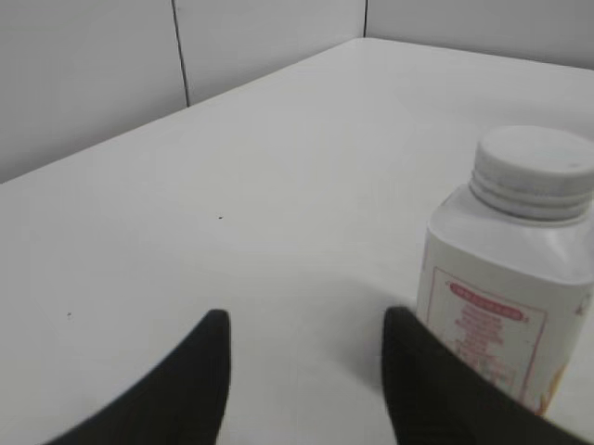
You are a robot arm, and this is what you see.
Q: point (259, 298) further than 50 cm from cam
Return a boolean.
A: false
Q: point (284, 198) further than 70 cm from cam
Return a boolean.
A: false
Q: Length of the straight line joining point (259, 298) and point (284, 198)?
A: My estimate is 4.7 in.
